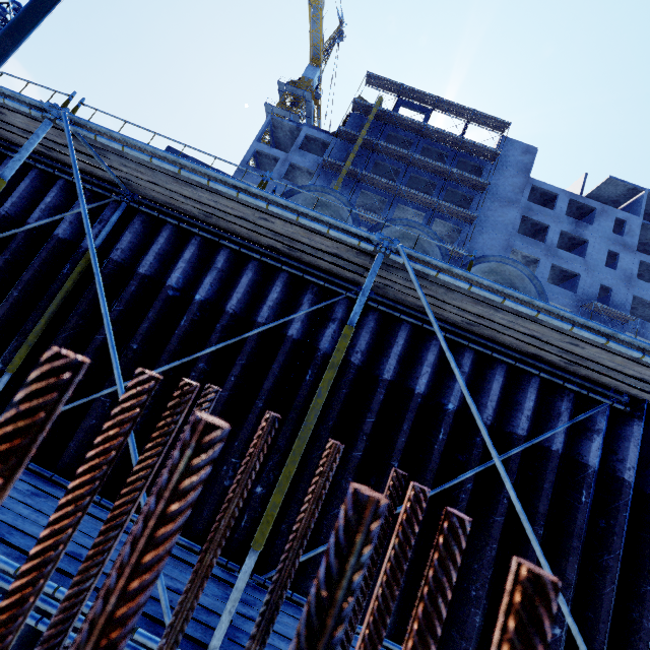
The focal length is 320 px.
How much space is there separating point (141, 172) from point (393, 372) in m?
4.37

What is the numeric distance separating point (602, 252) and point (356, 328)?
38958mm

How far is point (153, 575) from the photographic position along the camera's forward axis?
0.83 feet

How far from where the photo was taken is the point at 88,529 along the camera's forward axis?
3477 mm

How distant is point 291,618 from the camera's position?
11.6 ft

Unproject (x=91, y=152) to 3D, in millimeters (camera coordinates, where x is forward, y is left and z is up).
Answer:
(4250, 3048, 2251)

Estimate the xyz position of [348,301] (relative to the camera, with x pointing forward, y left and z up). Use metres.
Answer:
(4.94, -0.36, 0.36)

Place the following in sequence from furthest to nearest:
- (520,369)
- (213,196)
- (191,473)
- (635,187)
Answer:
(635,187) → (520,369) → (213,196) → (191,473)

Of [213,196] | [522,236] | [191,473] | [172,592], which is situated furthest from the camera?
[522,236]

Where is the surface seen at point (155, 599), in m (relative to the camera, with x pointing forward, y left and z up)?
(2.95, 1.53, -2.49)

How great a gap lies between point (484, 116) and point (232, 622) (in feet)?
143

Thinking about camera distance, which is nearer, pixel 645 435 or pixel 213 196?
pixel 213 196

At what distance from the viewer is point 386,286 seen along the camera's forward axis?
441cm

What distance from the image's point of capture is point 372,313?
4.88 meters

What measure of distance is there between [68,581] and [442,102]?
4366 cm

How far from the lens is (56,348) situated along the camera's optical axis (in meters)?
0.29

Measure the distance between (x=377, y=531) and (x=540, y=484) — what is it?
17.6 ft

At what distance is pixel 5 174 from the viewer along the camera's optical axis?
3.44 m

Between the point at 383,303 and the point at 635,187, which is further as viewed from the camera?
the point at 635,187

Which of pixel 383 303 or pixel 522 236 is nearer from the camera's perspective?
pixel 383 303

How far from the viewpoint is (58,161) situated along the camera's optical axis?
549 centimetres

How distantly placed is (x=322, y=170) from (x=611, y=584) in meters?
35.5

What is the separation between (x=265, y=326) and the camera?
4.70 metres
